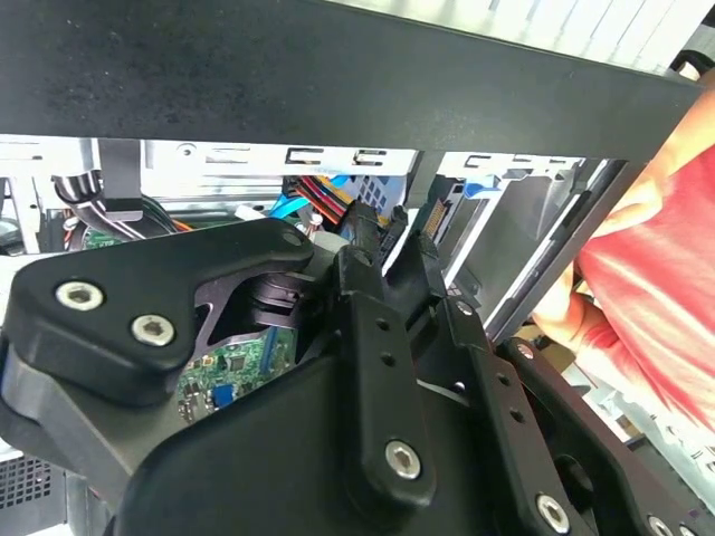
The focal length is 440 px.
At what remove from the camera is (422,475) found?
0.066m

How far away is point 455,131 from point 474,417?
0.092m

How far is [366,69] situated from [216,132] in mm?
42

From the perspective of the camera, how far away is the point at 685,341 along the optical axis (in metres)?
0.648

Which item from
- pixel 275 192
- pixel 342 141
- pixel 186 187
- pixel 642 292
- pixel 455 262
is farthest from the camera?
pixel 642 292

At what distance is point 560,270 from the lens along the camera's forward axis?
0.249m

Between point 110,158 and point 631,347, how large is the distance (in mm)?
826

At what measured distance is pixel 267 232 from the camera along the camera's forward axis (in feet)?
0.369

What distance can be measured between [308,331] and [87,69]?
78 millimetres

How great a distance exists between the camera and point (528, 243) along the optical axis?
263mm

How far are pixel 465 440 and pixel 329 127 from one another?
0.086m

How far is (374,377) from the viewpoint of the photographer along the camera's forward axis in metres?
0.080

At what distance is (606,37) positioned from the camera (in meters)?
0.386

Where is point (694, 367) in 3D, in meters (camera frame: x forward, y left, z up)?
(0.651, -0.504, -0.154)

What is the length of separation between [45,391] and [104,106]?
0.059 m

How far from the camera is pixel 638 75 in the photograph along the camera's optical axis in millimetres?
163

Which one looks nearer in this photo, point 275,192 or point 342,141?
point 342,141

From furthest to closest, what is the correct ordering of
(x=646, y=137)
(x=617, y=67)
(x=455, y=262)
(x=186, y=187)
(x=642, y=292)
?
(x=642, y=292) → (x=186, y=187) → (x=455, y=262) → (x=646, y=137) → (x=617, y=67)

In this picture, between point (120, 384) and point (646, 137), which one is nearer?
point (120, 384)

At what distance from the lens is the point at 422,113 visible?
132mm

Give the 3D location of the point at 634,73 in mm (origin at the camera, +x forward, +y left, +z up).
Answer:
(162, -103, 71)

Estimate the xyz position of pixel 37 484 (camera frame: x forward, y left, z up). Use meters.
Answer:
(0.254, 0.185, -0.127)

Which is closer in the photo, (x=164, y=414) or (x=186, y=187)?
(x=164, y=414)
